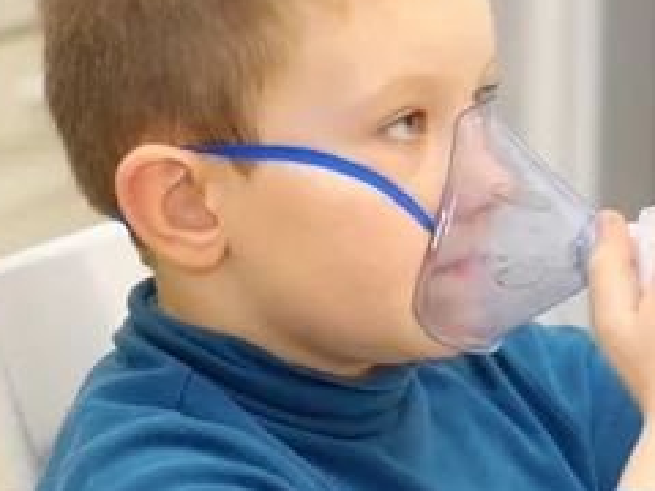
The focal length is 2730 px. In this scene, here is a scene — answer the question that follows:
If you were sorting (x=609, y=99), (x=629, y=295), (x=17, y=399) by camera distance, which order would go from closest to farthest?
(x=629, y=295) → (x=17, y=399) → (x=609, y=99)

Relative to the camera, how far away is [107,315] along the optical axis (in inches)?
57.0

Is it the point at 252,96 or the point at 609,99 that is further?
the point at 609,99

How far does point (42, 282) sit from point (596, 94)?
175cm

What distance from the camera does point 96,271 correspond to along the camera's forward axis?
1451 mm

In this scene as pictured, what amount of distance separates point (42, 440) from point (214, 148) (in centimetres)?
24

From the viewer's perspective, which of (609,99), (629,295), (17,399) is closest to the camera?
(629,295)

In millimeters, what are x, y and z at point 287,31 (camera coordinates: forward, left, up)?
(1194, 17, 93)

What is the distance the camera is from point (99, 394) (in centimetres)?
121

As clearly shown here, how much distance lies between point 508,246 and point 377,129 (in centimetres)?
8

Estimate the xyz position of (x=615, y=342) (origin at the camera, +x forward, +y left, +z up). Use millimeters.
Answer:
(1131, -120, -40)

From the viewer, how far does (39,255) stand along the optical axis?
1.42 m

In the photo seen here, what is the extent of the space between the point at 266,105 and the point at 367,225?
0.07 m

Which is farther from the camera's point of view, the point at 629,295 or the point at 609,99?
the point at 609,99

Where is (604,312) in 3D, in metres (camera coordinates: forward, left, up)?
(1.14, -0.12, -0.03)

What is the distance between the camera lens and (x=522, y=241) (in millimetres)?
1221

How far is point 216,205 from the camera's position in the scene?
1.23 m

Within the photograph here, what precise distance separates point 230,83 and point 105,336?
0.27 metres

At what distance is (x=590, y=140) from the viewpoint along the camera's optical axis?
3.09 m

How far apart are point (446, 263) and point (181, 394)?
13 centimetres

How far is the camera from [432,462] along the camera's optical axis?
1.28m

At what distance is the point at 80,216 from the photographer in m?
2.74
